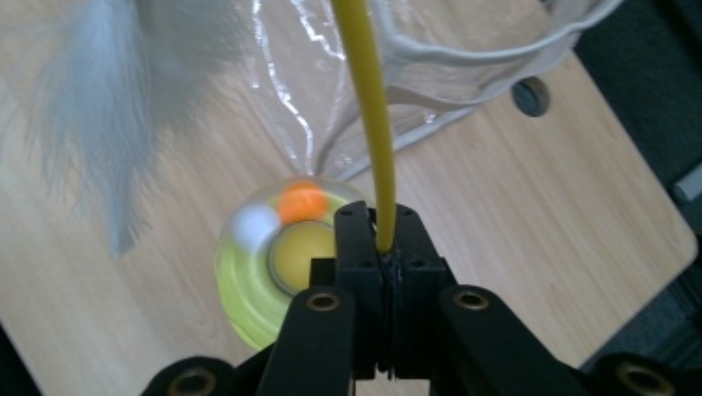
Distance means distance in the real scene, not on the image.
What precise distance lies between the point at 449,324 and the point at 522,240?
37.0cm

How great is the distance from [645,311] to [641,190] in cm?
105.1

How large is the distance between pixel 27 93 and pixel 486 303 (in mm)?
390

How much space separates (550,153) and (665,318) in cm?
120.5

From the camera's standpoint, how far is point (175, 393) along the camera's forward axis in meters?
0.06

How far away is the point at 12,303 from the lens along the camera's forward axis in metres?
0.29

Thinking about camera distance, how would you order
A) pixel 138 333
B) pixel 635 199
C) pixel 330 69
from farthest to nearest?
pixel 635 199 → pixel 330 69 → pixel 138 333

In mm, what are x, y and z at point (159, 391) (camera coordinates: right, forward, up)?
(-27, 55, -27)

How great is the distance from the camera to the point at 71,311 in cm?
29.7

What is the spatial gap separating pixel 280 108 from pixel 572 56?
34.1 cm

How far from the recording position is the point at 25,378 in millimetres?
289

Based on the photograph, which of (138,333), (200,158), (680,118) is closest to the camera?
(138,333)

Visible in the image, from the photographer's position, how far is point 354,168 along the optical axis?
1.215ft

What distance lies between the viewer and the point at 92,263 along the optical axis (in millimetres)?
306

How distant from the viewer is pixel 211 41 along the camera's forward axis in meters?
0.36

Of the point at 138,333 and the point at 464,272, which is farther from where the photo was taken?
the point at 464,272

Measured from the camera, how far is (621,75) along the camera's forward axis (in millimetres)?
1364

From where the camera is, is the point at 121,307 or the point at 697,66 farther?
the point at 697,66

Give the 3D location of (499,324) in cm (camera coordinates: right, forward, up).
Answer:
(2.4, 6.6, -2.1)

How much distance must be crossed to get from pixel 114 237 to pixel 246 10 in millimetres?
235

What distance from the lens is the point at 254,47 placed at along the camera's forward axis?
14.69 inches

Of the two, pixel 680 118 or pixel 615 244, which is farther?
pixel 680 118

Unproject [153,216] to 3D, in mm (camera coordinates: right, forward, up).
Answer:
(-160, 323, -15)
